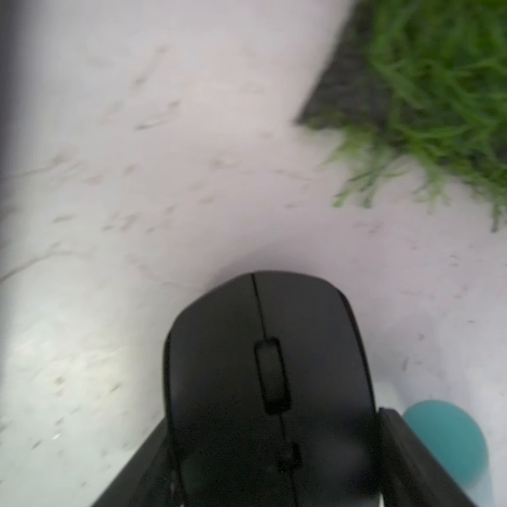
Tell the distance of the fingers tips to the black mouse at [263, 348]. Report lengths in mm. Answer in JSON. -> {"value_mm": 35}
